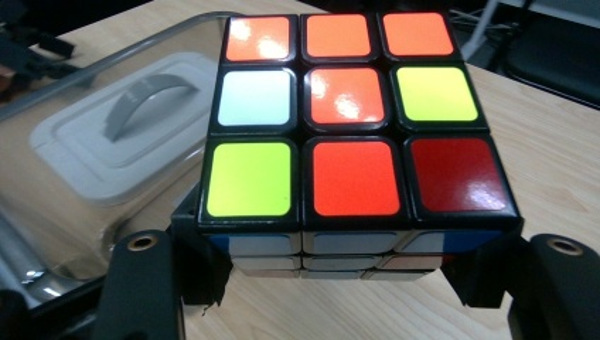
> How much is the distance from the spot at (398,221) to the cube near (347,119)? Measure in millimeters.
approx. 26 millimeters
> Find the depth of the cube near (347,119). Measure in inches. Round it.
approx. 3 inches
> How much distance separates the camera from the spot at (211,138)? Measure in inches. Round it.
approx. 3 inches
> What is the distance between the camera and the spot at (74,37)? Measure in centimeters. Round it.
approx. 50 centimeters
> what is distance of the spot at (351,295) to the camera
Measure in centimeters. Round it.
approx. 25 centimeters
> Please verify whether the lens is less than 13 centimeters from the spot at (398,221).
yes
